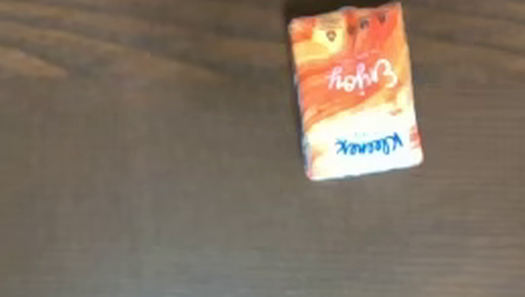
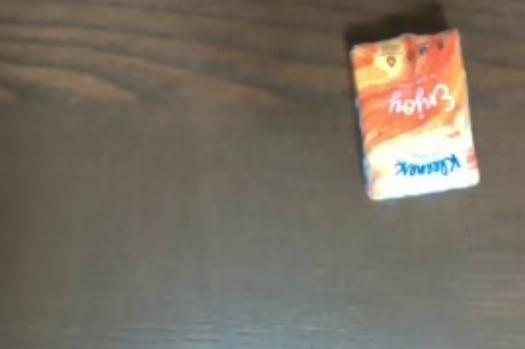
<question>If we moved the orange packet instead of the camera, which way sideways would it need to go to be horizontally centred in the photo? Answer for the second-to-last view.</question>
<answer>Left.</answer>
